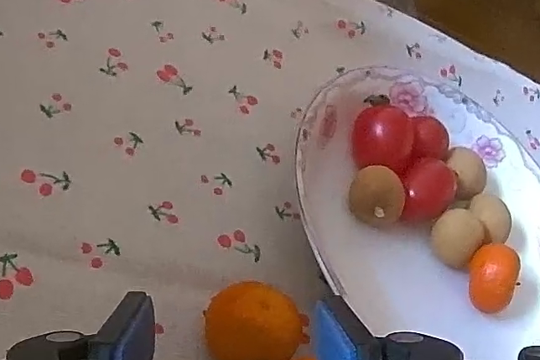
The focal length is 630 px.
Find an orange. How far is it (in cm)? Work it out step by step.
Pixel: (251, 322)
Edge pixels: (210, 302), (292, 353)
Size in pixels = √((292 − 210)² + (353 − 302)²) = 97 px
Physical size ≈ 3.4 cm
Distance = focal length × physical size ÷ size in pixels = 630 × 3.4 ÷ 97 = 22.1 cm
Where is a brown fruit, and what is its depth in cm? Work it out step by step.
Pixel: (377, 190)
Edge pixels: (376, 165), (376, 226)
Size in pixels = 226 − 165 = 61 px
Physical size ≈ 2.7 cm
Distance = focal length × physical size ÷ size in pixels = 630 × 2.7 ÷ 61 = 27.9 cm
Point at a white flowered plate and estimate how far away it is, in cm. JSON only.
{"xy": [392, 280], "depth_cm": 27.0}
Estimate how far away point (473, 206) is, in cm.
29.7
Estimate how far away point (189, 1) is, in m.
0.325
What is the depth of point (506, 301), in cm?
26.9
